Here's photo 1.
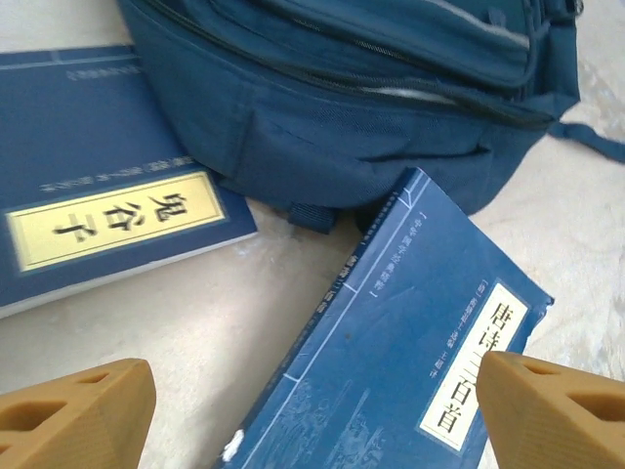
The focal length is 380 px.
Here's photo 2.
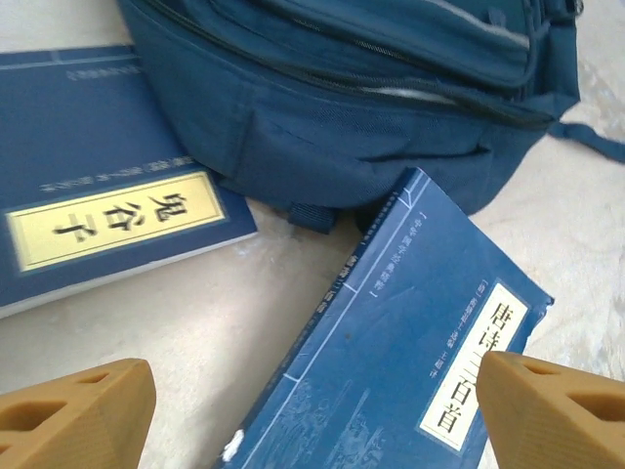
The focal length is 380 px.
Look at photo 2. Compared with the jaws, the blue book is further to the left in the image.
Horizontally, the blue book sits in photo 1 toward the left.
